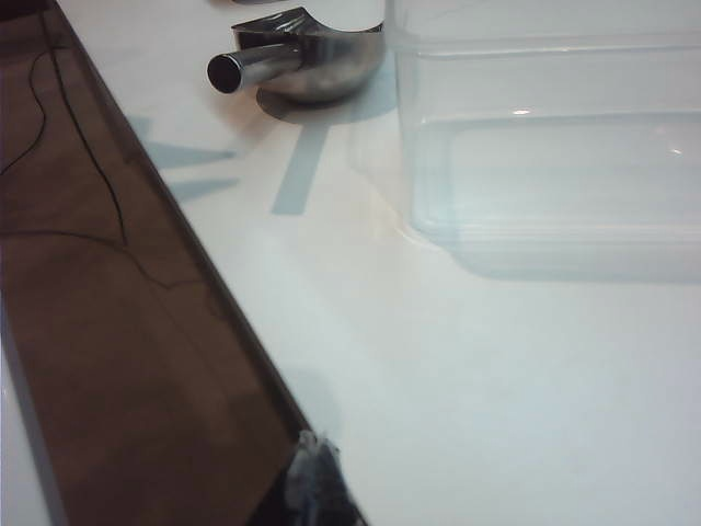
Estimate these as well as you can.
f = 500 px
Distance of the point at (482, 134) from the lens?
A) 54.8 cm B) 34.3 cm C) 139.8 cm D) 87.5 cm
B
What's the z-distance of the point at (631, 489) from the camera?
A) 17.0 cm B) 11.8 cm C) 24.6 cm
A
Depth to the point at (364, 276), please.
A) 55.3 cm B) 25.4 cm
B
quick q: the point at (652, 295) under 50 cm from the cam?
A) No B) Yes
B
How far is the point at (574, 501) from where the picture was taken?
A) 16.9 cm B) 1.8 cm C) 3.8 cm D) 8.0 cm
A
